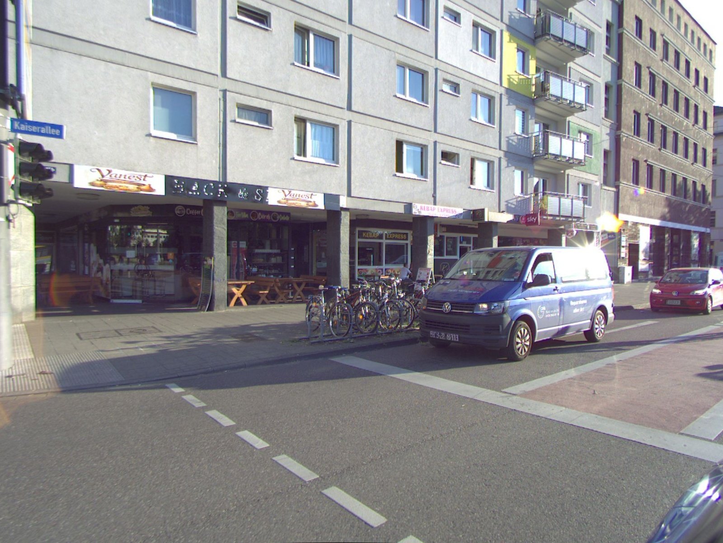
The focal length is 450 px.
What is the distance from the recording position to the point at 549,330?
26.7 feet

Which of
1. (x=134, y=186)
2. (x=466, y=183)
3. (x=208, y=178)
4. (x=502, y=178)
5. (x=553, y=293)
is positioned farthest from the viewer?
(x=502, y=178)

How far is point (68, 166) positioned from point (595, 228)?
27027 mm

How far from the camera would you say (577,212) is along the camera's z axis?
2330 centimetres

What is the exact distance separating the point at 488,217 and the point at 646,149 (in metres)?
19.6

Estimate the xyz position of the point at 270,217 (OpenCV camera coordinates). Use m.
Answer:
(-3.29, -1.87, 16.08)

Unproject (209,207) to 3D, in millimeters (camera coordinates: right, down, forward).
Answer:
(-4301, -1737, 12473)

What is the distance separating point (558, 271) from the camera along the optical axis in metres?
8.41

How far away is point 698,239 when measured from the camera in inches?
1545

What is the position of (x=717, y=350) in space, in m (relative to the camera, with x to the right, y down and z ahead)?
(6.22, 1.34, 8.17)

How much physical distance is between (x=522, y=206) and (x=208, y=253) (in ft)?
50.5

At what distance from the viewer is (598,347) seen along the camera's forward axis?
8.50 m

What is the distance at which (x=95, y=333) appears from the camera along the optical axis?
866 cm

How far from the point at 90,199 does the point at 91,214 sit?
10.7 ft

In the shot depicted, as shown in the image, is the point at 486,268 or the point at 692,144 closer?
the point at 486,268

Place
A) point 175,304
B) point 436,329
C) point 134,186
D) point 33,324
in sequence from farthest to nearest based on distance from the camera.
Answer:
point 175,304 → point 134,186 → point 33,324 → point 436,329

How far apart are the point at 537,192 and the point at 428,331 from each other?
1664 cm

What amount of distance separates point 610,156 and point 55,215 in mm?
30954

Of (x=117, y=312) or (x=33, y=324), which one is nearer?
(x=33, y=324)

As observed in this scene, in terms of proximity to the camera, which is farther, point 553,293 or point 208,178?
point 208,178

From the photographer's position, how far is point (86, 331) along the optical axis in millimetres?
8849

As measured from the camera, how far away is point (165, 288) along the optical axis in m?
16.9

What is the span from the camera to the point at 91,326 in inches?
366
